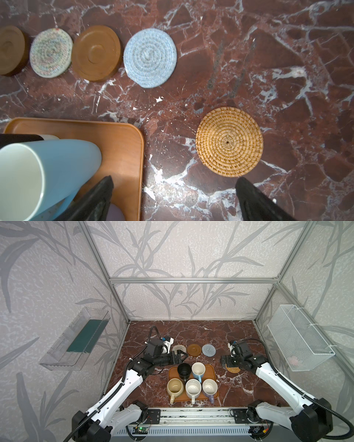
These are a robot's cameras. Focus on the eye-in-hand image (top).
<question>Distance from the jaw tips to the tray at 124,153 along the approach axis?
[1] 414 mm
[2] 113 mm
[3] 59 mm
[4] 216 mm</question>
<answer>[2] 113 mm</answer>
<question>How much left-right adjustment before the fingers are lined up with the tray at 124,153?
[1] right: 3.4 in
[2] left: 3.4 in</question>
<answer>[2] left: 3.4 in</answer>
